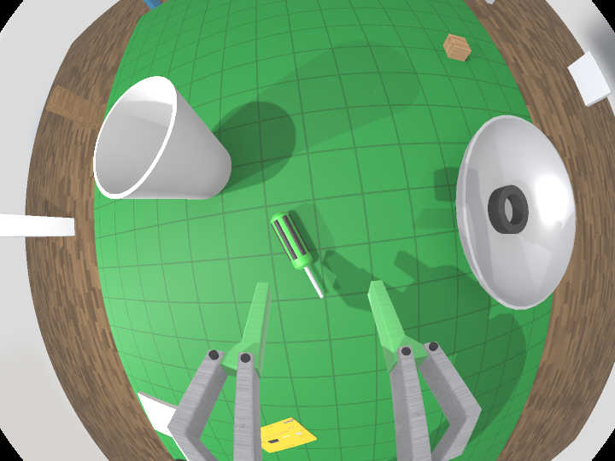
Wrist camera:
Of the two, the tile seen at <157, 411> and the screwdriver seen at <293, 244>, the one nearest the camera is the screwdriver.
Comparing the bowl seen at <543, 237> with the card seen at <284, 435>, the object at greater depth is the card.
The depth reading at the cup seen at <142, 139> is 15.4 centimeters.
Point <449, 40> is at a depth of 17.2 centimeters.
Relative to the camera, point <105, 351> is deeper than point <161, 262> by 101.1 centimeters.
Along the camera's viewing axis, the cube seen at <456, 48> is 16.9 centimeters out.
